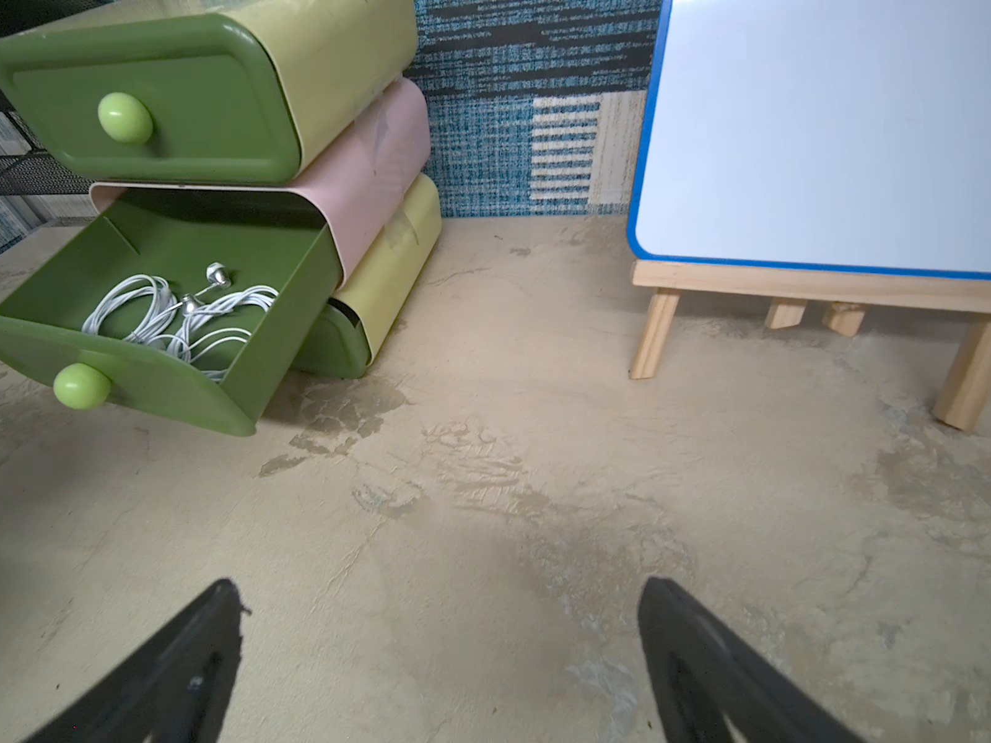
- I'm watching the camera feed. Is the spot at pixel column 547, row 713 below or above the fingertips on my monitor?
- Below.
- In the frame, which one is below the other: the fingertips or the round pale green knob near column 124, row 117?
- The fingertips.
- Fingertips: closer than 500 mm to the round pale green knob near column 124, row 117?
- Yes
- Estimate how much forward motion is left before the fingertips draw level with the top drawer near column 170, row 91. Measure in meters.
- About 0.201 m.
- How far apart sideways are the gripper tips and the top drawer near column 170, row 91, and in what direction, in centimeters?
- 14.9 cm left.
